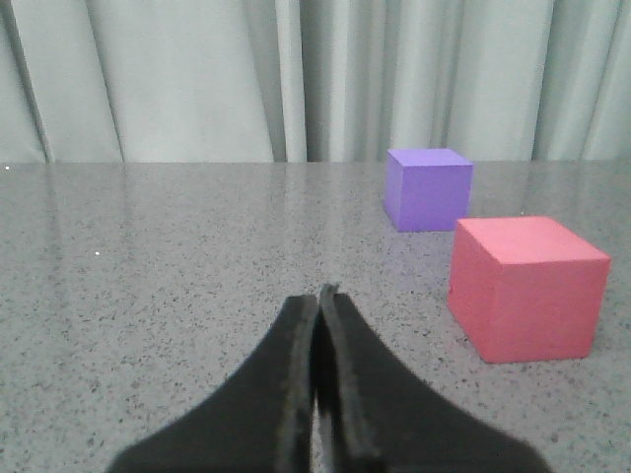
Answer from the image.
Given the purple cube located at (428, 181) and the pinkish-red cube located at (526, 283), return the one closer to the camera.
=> the pinkish-red cube
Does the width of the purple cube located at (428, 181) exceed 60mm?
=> yes
